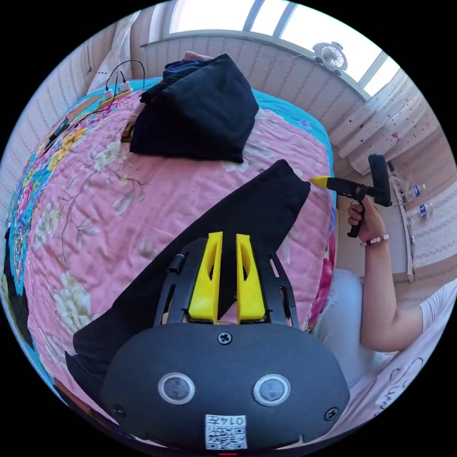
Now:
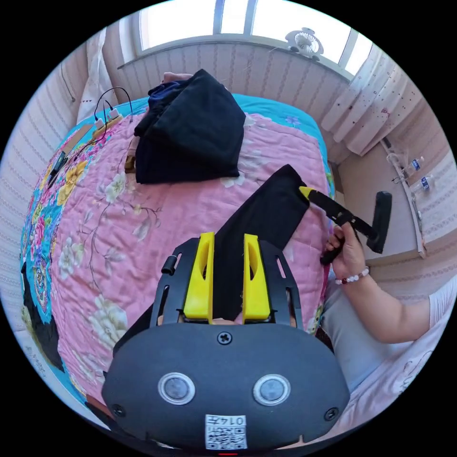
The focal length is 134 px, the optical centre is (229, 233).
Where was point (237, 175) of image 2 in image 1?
[240, 161]
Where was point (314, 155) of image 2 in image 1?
[322, 160]
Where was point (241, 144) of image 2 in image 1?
[250, 132]
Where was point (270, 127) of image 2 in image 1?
[281, 125]
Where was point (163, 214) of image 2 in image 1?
[149, 188]
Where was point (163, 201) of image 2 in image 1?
[154, 174]
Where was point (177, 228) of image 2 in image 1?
[162, 206]
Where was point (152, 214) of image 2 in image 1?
[138, 187]
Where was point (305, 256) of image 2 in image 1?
[302, 260]
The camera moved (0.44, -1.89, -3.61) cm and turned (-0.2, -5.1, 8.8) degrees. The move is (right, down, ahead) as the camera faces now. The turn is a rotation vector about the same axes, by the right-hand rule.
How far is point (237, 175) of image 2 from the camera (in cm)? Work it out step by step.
Same point in image 1: (240, 161)
Lens distortion: too large to triangulate
Depth by eye ~ 26.6 cm
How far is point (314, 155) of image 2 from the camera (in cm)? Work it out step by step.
Same point in image 1: (322, 160)
Lens distortion: too large to triangulate
Depth by eye ~ 30.5 cm
